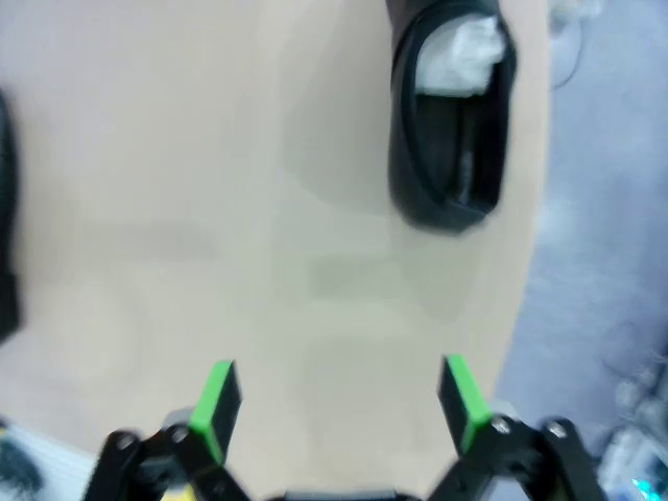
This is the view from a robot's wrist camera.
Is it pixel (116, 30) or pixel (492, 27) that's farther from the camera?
Pixel (116, 30)
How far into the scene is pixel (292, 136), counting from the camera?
27.1 cm
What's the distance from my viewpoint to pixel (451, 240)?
28.6 cm
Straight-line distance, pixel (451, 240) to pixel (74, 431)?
46.2 cm
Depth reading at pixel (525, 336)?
125.9 cm
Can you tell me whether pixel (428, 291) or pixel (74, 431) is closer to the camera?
Pixel (428, 291)
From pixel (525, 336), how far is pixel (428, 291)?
118.3 cm
